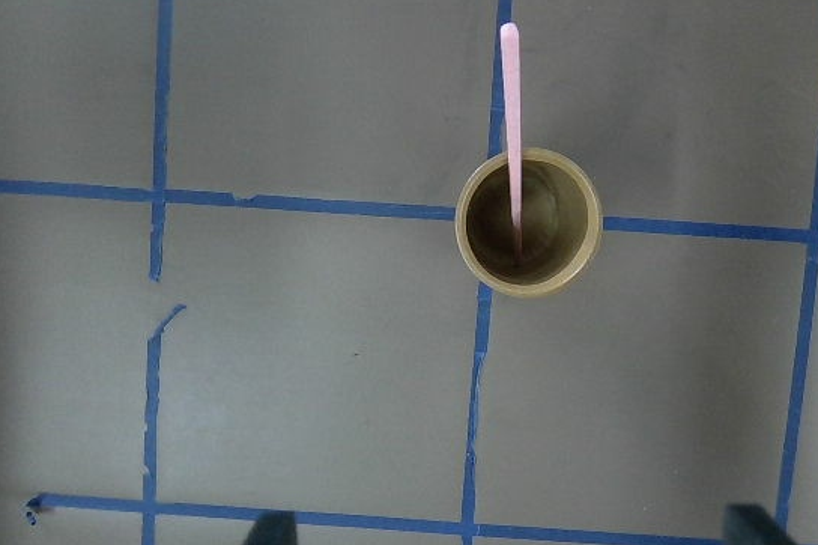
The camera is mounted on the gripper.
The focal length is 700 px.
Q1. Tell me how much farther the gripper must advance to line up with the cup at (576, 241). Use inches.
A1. 10.1 in

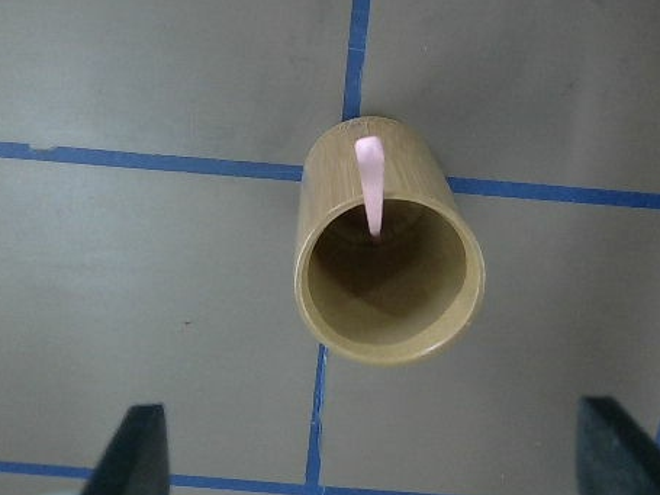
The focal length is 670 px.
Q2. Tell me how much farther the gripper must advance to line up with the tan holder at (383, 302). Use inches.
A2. 6.9 in

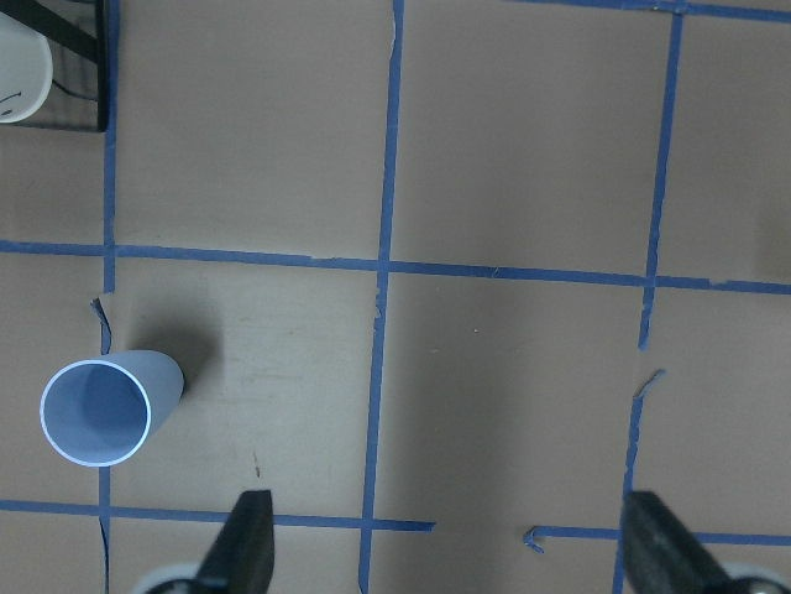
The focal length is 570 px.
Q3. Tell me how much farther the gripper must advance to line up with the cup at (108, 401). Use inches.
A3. 12.3 in

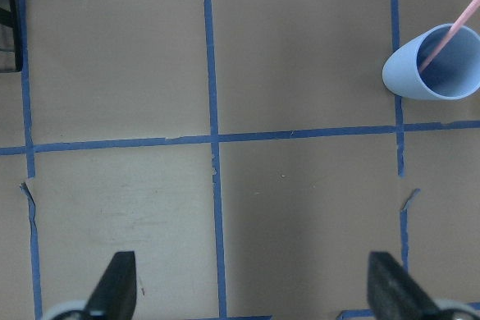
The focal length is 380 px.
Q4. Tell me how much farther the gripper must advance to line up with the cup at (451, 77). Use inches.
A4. 11.4 in

